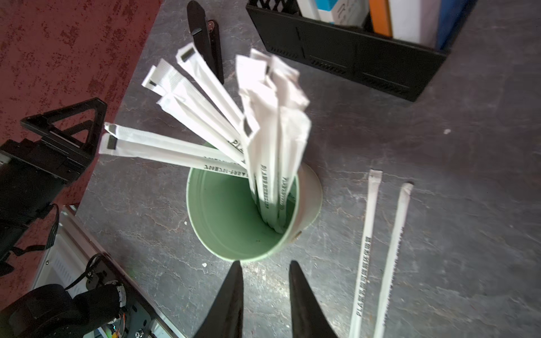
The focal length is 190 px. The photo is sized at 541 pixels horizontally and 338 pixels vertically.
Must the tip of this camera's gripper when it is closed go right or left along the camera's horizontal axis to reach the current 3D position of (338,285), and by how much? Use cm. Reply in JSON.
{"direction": "right", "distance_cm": 9.4}

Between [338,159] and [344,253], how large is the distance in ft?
0.397

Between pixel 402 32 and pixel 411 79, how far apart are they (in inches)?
2.27

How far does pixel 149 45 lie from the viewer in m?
0.486

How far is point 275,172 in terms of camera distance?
0.142 m

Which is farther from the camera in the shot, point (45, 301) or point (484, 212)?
point (45, 301)

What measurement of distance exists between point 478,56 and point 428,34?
0.345 ft

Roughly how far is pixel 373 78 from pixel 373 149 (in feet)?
0.292

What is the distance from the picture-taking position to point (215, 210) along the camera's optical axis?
19.6 centimetres

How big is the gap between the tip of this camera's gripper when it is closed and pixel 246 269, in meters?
0.231

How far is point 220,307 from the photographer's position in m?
0.068

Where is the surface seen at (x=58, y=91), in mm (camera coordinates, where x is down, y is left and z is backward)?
(-158, 475, -431)

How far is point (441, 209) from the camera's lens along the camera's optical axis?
0.737 feet

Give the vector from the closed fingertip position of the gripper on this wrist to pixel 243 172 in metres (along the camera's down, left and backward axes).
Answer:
(-0.044, 0.026, -0.104)

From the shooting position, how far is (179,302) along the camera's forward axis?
13.18 inches

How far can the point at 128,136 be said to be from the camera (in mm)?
134

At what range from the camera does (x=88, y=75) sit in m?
0.466

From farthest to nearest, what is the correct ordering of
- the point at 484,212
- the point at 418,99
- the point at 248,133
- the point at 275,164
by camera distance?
the point at 418,99 → the point at 484,212 → the point at 275,164 → the point at 248,133

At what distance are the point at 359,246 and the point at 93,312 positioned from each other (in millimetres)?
438

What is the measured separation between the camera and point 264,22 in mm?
277

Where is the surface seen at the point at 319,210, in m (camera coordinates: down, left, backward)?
(0.060, -0.076, -0.273)

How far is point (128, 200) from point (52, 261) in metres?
0.293

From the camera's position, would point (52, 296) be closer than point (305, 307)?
No

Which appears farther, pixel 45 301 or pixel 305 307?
pixel 45 301

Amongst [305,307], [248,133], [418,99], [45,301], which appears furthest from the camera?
[45,301]

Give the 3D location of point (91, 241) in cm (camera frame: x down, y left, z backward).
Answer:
(16.8, 41.3, -44.7)

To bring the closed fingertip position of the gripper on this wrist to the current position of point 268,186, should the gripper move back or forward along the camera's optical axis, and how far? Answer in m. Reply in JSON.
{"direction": "forward", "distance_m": 0.071}
